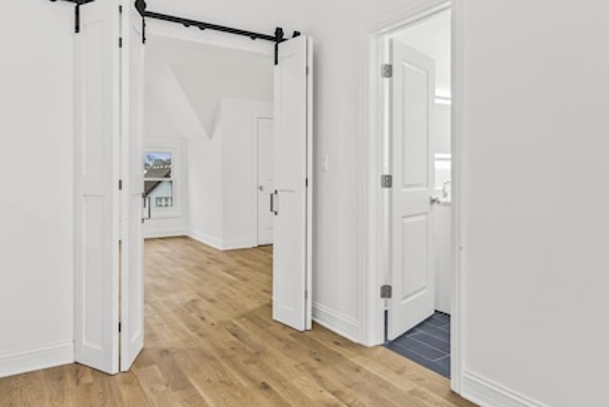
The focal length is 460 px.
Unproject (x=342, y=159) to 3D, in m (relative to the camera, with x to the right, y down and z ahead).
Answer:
(0.28, -0.32, 3.28)

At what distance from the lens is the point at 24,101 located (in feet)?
9.42

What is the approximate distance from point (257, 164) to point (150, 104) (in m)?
1.95

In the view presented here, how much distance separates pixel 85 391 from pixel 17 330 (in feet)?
2.07

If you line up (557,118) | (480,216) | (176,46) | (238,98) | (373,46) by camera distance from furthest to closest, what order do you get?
(238,98) → (176,46) → (373,46) → (480,216) → (557,118)

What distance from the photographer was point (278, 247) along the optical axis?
3651 millimetres

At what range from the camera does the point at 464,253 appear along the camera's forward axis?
2.27 metres

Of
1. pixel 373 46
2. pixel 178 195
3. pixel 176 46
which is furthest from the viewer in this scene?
pixel 178 195

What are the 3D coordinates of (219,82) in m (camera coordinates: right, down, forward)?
(-1.14, -1.67, 6.42)

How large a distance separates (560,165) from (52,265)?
2.86m

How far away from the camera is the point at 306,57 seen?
331 cm

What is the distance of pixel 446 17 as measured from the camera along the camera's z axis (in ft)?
13.5

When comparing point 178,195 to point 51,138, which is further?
point 178,195

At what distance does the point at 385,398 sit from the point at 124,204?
1.81 m

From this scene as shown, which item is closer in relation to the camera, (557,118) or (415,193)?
(557,118)

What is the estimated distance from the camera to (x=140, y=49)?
9.91 ft

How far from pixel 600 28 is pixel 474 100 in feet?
2.12

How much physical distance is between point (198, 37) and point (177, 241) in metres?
4.97

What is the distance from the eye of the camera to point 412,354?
2.90 meters

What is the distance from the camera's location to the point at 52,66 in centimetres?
291

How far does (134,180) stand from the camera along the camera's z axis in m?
2.95

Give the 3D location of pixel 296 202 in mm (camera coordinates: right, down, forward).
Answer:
(-45, -11, 3433)
